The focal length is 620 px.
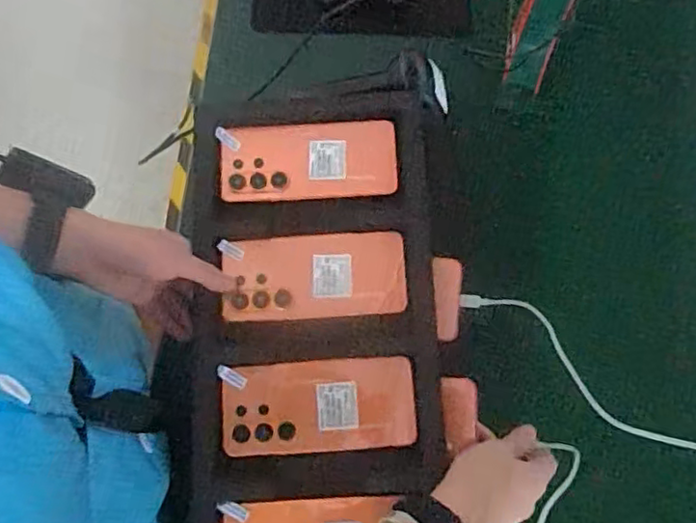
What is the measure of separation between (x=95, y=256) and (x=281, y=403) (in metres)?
0.200

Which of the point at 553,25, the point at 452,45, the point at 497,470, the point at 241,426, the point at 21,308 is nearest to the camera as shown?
the point at 21,308

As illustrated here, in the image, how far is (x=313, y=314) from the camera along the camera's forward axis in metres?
0.568

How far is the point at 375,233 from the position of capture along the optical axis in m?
0.580

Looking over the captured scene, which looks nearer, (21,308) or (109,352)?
(21,308)

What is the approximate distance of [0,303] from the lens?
13.20 inches

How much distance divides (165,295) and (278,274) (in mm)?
106

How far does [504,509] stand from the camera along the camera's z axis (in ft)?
1.562

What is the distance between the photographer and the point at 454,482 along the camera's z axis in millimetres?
472

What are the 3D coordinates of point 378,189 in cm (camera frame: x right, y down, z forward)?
(2.9, -6.8, 58.9)

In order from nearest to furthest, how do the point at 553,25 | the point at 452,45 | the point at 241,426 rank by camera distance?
the point at 241,426 → the point at 553,25 → the point at 452,45

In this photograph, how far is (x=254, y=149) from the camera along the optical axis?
0.605m

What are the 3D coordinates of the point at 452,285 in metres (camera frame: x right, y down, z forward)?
(0.098, 0.022, 0.582)

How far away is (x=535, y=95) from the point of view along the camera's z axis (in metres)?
0.677

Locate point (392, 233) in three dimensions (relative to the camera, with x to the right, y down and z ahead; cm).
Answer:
(4.2, -2.6, 57.9)

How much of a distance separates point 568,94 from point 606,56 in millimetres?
53

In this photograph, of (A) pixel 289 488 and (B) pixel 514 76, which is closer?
(A) pixel 289 488

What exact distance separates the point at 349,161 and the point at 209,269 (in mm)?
167

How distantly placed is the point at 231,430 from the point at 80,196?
237mm

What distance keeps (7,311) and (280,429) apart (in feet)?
0.883

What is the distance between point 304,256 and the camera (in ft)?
1.902

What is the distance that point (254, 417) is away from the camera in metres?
0.550

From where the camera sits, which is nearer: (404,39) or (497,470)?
(497,470)
